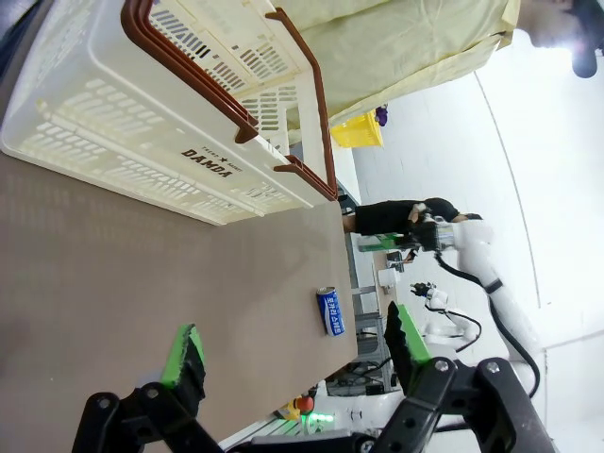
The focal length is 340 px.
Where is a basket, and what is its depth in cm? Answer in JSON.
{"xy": [156, 101], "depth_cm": 22.0}
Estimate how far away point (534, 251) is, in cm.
373.9
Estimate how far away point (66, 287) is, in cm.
28.4
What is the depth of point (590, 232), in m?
3.400
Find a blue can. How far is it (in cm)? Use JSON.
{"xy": [326, 294], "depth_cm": 89.9}
